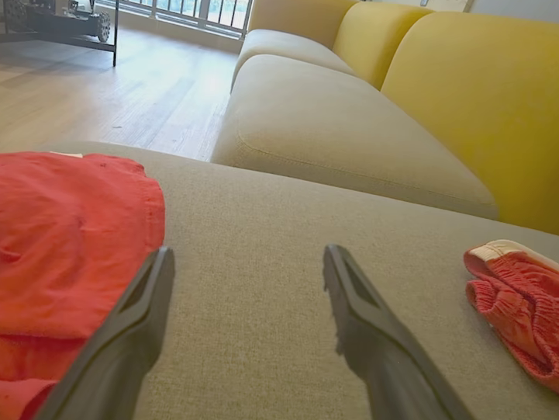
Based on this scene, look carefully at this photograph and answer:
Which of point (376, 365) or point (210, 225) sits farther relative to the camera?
point (210, 225)

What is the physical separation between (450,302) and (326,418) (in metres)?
0.173

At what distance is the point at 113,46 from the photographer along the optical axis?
222.2 centimetres

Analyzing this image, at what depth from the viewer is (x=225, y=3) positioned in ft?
12.197

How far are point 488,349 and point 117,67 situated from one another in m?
2.409

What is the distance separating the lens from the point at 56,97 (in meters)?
1.565

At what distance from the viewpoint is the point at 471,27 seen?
1182 millimetres

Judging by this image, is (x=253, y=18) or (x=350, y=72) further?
(x=253, y=18)

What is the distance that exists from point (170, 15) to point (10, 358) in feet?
13.783

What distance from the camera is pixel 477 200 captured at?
0.774 m

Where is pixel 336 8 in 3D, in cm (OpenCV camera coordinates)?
(39.7, -139.6, 271.9)

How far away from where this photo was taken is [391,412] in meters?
0.066

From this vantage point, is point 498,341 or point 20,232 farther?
point 498,341

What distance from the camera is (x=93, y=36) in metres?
2.570

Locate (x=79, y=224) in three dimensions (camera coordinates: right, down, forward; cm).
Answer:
(-12.7, 0.9, 23.1)

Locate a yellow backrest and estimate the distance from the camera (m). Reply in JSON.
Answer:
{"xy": [524, 101], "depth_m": 0.855}

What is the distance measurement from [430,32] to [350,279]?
1534 mm

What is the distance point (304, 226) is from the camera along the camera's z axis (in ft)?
1.269
